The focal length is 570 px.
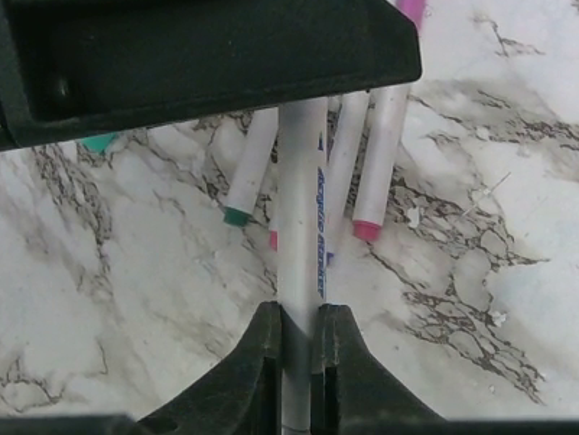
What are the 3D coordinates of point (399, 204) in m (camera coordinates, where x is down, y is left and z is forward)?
(-0.006, -0.048, 0.247)

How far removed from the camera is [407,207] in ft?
0.806

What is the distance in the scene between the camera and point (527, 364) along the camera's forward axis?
8.82 inches

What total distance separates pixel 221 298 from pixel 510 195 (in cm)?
13.5

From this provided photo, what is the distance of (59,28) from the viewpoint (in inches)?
4.40

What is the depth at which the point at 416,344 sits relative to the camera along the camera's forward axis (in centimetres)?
23.6

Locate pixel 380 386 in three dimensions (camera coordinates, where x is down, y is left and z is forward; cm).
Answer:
(2.7, -1.4, 8.8)

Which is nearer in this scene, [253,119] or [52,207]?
[253,119]

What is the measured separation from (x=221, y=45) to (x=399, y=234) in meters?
0.148

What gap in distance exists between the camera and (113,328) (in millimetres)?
270

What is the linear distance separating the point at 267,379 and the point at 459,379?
0.521ft

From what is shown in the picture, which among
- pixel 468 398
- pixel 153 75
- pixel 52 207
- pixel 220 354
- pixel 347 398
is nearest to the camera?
pixel 347 398

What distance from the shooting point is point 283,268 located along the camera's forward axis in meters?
0.143

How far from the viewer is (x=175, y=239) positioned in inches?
10.61

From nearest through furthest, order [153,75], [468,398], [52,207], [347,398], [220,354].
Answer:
[347,398] < [153,75] < [468,398] < [220,354] < [52,207]

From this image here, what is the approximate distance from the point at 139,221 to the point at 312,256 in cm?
15.4

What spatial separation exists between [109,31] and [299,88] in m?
0.039

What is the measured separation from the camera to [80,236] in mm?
282

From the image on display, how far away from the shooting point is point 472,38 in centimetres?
25.0

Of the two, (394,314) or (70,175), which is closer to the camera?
(394,314)

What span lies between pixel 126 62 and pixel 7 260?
0.211 meters

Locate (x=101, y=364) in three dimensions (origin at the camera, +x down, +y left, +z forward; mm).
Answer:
(69, 87, 269)

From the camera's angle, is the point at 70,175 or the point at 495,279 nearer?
the point at 495,279
